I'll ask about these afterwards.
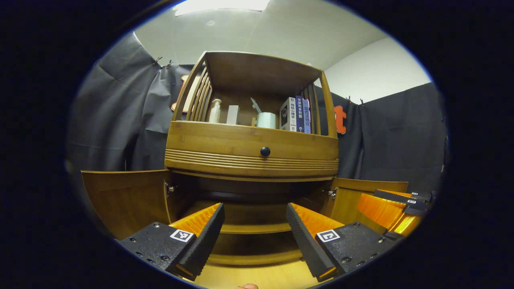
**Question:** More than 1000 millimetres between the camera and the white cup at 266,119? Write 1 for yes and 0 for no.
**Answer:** 0

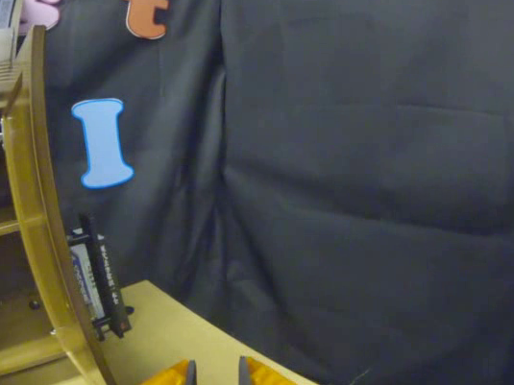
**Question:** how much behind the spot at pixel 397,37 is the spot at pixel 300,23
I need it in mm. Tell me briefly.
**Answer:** About 169 millimetres.

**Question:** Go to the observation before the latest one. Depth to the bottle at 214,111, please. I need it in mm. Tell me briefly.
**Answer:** 578 millimetres.

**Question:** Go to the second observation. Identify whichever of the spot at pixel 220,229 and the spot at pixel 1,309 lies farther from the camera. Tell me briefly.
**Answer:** The more distant is the spot at pixel 220,229.

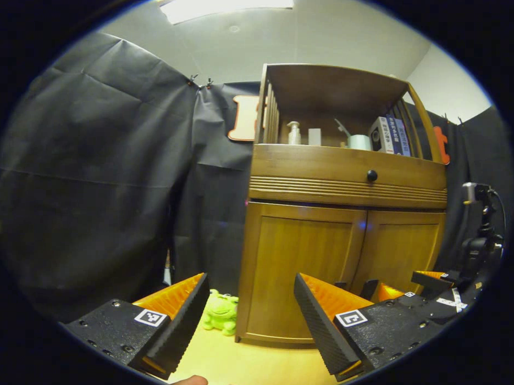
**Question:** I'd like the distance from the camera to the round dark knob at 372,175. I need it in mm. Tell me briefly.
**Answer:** It's 326 millimetres away.

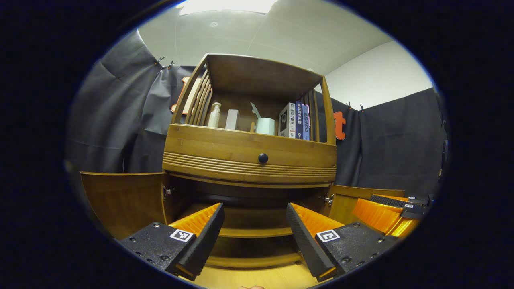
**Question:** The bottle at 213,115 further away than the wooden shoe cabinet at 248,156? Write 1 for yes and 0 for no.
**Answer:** 1

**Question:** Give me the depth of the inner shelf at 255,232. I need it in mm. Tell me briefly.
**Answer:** Maybe 354 millimetres.

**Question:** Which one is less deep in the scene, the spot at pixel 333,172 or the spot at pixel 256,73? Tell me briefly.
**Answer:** The nearer one is the spot at pixel 333,172.

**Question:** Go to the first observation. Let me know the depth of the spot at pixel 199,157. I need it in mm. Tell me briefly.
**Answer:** 301 millimetres from the camera.

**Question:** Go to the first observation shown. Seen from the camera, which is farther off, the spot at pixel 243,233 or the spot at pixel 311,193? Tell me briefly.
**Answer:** That's the spot at pixel 311,193.

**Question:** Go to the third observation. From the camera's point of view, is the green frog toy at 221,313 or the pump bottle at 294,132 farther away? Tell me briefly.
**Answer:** The pump bottle is farther.

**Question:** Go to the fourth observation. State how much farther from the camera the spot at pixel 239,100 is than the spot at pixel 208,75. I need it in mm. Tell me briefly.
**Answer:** The gap is 192 millimetres.

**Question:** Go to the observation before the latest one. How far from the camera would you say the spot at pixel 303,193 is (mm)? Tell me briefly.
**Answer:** The camera is 368 millimetres from the spot at pixel 303,193.

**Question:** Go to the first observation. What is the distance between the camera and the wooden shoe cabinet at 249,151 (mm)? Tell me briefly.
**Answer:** Roughly 325 millimetres.

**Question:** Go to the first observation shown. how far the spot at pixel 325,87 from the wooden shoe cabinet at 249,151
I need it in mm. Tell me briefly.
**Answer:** 468 millimetres

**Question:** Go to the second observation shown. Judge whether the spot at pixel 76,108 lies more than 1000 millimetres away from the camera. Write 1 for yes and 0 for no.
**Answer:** 0

